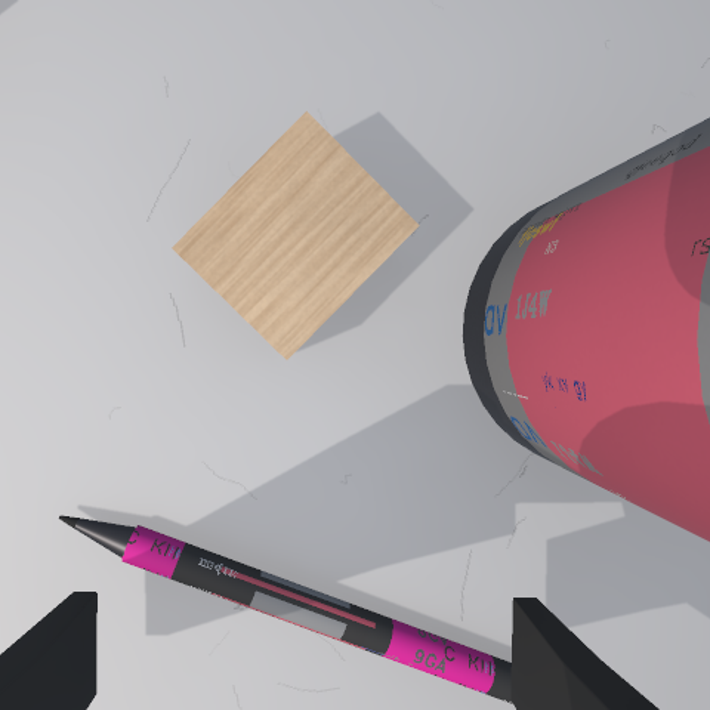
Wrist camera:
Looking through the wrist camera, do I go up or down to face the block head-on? up
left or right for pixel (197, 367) left
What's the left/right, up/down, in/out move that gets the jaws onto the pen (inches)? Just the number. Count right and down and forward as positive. [+0.0, -0.1, +0.4]
